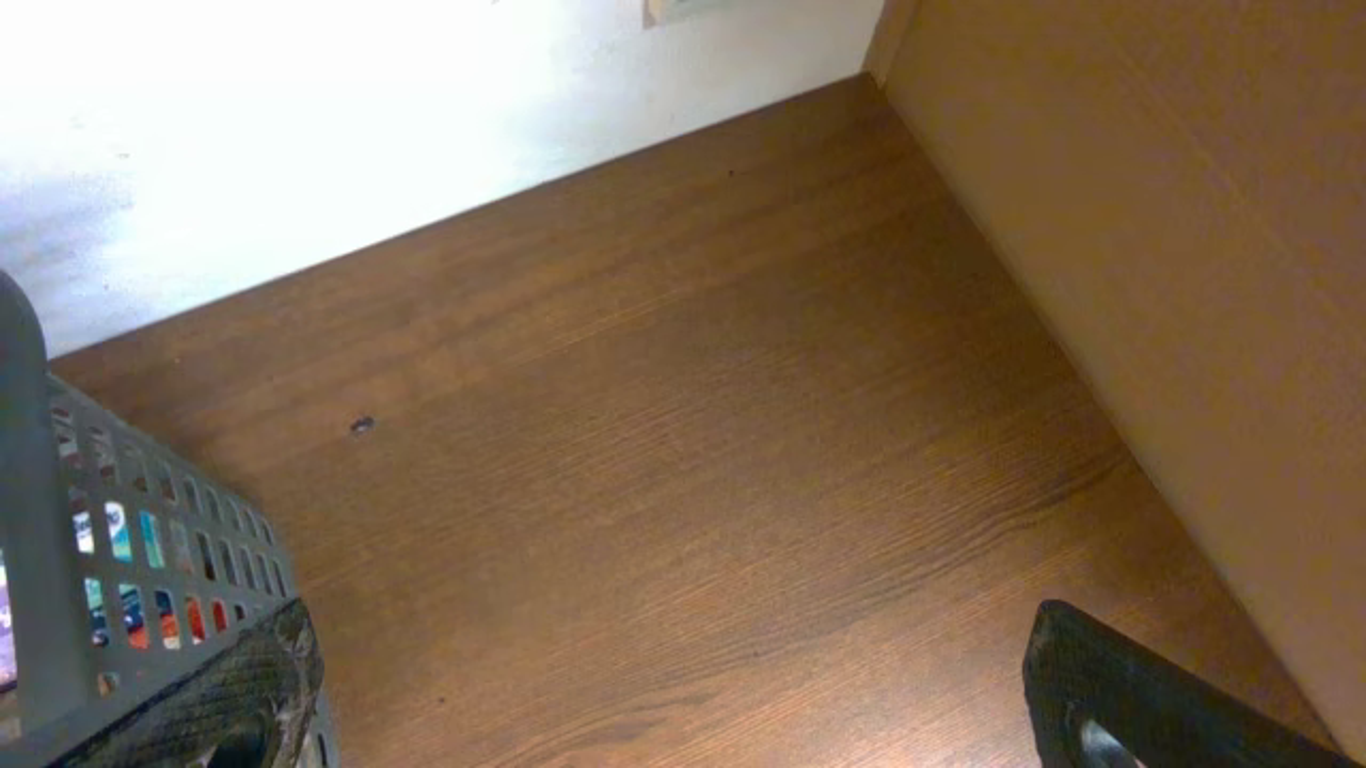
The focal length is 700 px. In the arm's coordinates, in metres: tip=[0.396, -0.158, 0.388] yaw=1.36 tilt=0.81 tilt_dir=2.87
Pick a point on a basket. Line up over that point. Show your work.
Basket: at (144, 562)
Where the gripper would land: (645, 650)
Offset right in the picture ≈ -0.207 m
Offset up in the picture ≈ 0.030 m
Picture right, in the arm's axes = (cos(yaw), sin(yaw)) = (cos(1.36), sin(1.36)) = (0.209, 0.978)
Picture up, in the arm's axes = (-sin(yaw), cos(yaw)) = (-0.978, 0.209)
Move = offset right · picture right + offset up · picture up = -0.207 · (0.209, 0.978) + 0.030 · (-0.978, 0.209) = (-0.073, -0.196) m
New position = tip + move = (0.396, -0.158) + (-0.073, -0.196) = (0.323, -0.354) m
Length of the move = √((-0.073)² + (-0.196)²) = 0.209 m
Lined up to begin with (within 0.02 m)? 0.209 ≥ 0.02, so no
